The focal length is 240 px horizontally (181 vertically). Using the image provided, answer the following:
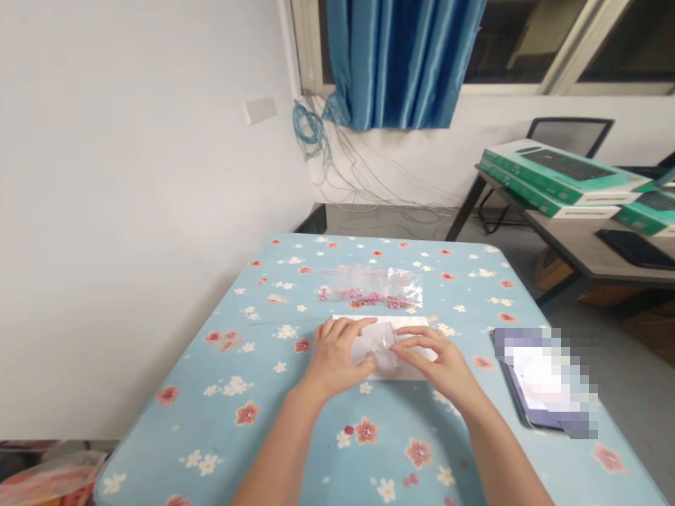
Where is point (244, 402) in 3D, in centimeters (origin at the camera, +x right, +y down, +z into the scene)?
(-12.5, 26.7, 32.7)

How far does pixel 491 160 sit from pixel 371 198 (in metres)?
1.23

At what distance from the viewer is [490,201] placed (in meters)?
1.88

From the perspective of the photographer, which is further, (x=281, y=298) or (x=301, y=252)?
(x=301, y=252)

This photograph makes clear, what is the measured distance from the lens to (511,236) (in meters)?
1.59

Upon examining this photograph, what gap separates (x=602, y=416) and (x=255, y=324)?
1.630 feet

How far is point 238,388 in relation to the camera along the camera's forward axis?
13.51 inches

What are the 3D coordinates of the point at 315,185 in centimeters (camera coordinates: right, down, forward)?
(-17.7, -74.3, 198.5)

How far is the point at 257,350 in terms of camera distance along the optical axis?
0.39 meters

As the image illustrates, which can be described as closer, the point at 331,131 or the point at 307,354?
the point at 307,354

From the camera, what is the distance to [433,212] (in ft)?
6.64

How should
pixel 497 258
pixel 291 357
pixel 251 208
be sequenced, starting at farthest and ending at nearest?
pixel 251 208, pixel 497 258, pixel 291 357

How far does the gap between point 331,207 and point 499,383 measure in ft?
6.30

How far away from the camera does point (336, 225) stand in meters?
1.91

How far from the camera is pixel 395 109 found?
1.43 m

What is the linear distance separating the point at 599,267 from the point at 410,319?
38.0 centimetres

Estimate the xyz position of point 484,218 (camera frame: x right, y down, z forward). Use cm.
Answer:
(117.2, -36.2, 188.7)

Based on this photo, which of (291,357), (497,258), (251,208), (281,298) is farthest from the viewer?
(251,208)

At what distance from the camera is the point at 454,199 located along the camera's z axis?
6.678 feet

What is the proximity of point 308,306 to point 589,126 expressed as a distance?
7.079ft

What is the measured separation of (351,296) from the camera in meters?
0.46

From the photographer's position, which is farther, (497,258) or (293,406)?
(497,258)

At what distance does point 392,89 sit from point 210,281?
1615 millimetres
